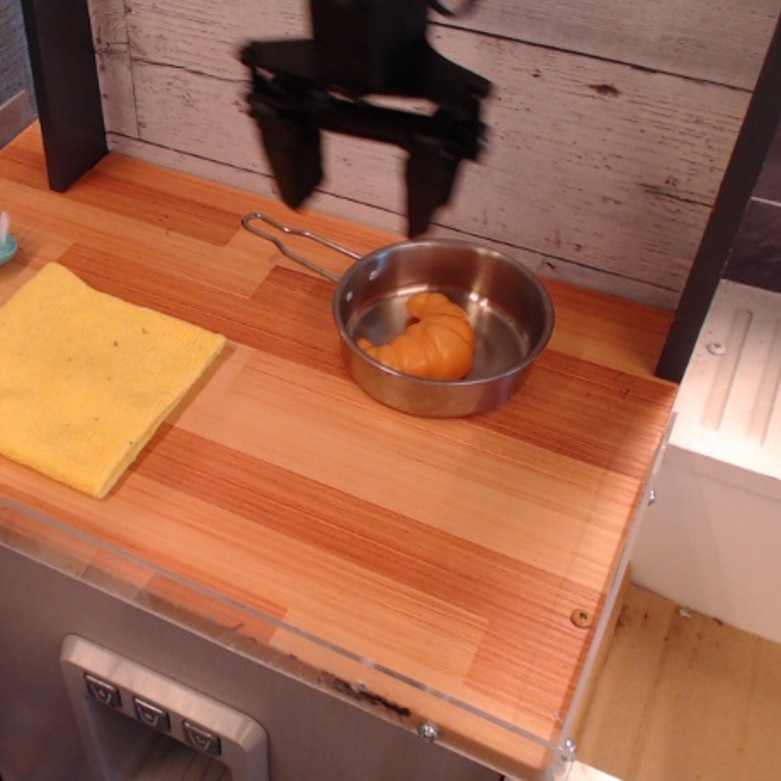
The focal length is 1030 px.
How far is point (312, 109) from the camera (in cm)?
40.7
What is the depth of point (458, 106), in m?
0.383
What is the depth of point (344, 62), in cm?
37.5
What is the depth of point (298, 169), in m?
0.429
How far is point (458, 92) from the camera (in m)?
0.370
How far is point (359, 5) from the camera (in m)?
0.355
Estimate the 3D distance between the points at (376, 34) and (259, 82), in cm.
6.7
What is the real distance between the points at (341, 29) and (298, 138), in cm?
6.2
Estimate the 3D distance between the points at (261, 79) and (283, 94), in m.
0.014
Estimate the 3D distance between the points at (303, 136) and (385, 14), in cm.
7.8
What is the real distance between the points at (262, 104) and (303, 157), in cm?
3.3
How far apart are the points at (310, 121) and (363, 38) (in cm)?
5.4
